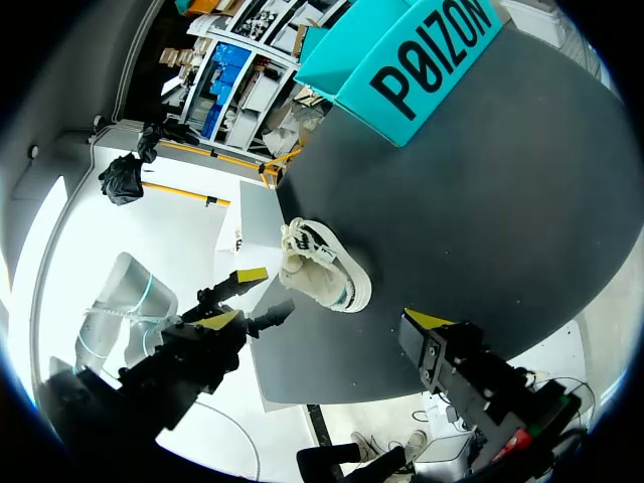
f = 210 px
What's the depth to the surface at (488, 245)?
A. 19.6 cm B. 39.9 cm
A. 19.6 cm
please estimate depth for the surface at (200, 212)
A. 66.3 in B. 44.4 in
A. 66.3 in
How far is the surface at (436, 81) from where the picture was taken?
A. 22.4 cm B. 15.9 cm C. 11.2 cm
A. 22.4 cm
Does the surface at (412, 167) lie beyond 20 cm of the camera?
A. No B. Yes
B. Yes
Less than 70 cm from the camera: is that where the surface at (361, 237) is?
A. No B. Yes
B. Yes
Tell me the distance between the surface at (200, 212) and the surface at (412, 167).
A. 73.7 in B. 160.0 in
A. 73.7 in
